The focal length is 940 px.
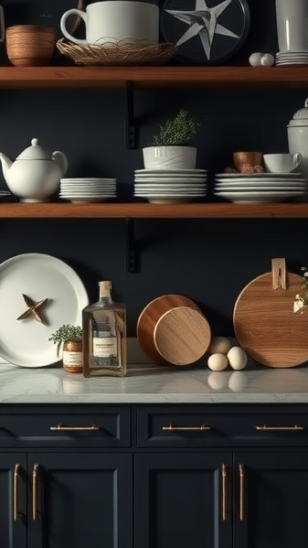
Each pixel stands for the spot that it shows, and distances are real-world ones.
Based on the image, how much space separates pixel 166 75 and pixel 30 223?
0.78 metres

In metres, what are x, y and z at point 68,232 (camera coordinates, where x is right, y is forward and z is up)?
(-0.32, 3.47, 0.15)

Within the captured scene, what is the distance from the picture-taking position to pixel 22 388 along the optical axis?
3.07 m

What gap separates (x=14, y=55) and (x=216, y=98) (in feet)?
2.44

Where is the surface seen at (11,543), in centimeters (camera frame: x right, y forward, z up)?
(-45, 303, -85)

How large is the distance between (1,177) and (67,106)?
0.36 meters

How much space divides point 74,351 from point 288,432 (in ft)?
2.58

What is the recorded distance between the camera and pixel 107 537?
3014 millimetres

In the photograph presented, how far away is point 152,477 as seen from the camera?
3000 mm

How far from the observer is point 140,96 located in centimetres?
342

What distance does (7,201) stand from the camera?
3.47 metres

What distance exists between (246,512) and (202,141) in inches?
51.7

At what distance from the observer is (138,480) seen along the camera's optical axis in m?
2.99

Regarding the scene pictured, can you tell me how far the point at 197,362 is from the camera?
341 cm

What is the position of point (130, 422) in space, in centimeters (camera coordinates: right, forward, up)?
(-7, 298, -46)

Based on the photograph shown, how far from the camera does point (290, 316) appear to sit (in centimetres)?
334

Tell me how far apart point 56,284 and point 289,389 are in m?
0.96

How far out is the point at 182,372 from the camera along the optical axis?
328 centimetres
